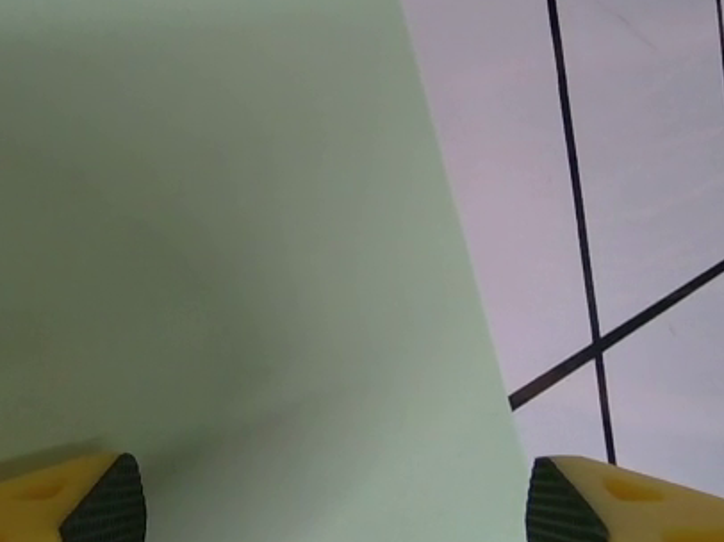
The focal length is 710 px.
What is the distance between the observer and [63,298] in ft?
0.30

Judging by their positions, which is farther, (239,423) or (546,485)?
(239,423)

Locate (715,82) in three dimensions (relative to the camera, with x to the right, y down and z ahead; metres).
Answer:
(0.115, -0.061, 0.231)

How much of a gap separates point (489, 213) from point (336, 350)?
5.0 cm

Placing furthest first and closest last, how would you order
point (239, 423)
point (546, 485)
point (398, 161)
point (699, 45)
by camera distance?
1. point (699, 45)
2. point (398, 161)
3. point (239, 423)
4. point (546, 485)

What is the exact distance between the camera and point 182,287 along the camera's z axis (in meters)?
0.10

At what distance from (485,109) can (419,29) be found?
2.4 centimetres

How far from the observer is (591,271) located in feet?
0.59

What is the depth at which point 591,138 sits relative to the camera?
180 millimetres

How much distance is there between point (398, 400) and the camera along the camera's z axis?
13.5 cm

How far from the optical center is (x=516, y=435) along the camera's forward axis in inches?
6.34

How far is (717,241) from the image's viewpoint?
233 millimetres

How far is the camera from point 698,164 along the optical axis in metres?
0.22

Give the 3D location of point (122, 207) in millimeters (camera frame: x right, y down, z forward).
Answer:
(-34, -9, 97)

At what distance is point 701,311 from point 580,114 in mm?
88

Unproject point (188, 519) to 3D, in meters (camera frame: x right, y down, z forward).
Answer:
(-0.026, 0.037, 0.106)

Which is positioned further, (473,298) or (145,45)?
(473,298)

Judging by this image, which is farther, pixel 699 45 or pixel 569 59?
pixel 699 45

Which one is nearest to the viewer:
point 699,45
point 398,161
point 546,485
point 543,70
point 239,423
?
point 546,485

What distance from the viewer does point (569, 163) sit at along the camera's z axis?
6.81 inches

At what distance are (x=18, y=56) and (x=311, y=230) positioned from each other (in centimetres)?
5.3

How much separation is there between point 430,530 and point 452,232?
0.06 meters

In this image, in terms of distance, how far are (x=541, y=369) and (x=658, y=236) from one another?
0.07m
